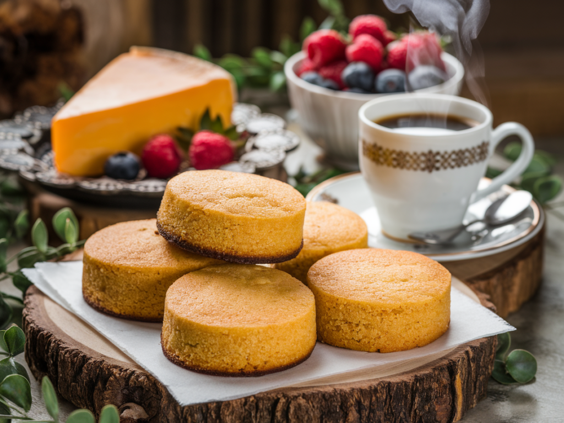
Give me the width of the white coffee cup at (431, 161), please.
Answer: 0.081 metres
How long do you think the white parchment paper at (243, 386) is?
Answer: 0.238 metres
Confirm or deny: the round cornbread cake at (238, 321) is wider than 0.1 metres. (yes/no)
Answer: No
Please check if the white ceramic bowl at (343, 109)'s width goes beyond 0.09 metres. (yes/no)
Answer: Yes
